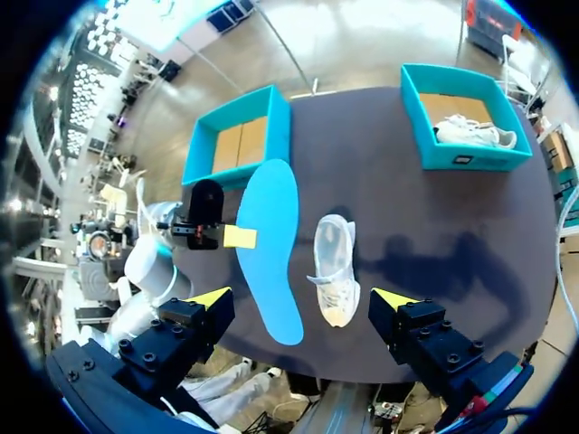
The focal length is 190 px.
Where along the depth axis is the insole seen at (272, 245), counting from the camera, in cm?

about 21.5 centimeters

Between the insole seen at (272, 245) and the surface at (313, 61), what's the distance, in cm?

about 229.5 centimeters

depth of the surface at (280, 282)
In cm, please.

about 21.7 centimeters

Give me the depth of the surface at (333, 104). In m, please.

about 0.563 meters

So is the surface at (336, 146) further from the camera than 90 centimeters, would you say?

no

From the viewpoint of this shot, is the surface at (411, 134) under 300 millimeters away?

no

